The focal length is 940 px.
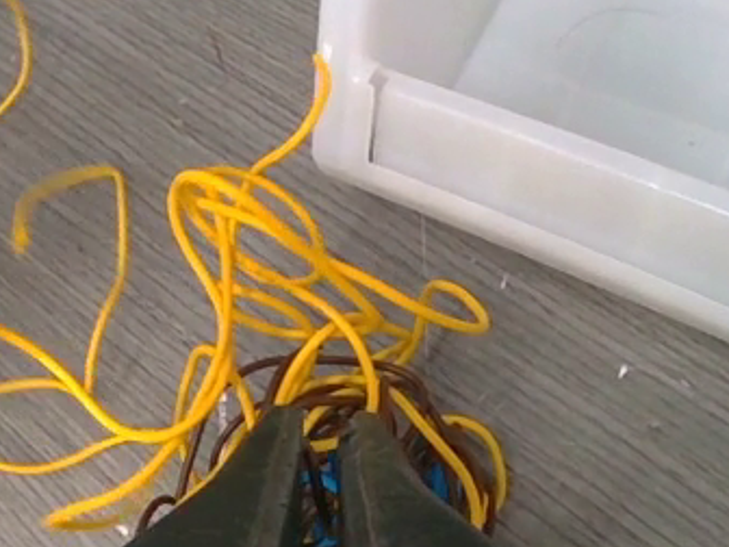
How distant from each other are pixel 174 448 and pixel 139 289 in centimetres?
4.7

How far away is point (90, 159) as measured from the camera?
0.891 feet

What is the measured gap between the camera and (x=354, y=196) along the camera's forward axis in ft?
0.802

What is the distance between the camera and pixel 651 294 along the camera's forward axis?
0.605ft

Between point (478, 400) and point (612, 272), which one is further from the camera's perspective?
point (478, 400)

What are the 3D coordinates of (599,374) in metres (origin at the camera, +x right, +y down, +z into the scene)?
(0.053, 0.023, 0.214)

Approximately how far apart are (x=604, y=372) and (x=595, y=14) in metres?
0.091

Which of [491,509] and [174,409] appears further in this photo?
[174,409]

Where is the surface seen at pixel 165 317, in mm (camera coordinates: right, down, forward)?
(-53, 12, 248)

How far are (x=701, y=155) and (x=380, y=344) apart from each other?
0.285 feet

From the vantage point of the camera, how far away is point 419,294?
23.1 cm

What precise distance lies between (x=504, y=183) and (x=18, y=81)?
17.0cm

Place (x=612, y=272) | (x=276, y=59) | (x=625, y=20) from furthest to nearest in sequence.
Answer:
(x=276, y=59) > (x=625, y=20) > (x=612, y=272)

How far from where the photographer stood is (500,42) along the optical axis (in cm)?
24.4

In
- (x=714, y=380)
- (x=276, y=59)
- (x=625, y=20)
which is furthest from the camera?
(x=276, y=59)

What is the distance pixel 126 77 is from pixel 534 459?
0.161m

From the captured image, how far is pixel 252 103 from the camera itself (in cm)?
26.2

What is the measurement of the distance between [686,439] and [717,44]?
3.73 inches

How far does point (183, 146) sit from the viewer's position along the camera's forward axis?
0.865ft

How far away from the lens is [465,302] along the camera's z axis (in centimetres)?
22.7

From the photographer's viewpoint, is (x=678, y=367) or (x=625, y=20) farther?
(x=625, y=20)

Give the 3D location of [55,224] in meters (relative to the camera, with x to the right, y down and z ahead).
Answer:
(-0.089, -0.014, 0.267)

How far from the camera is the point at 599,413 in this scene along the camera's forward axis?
0.692 feet
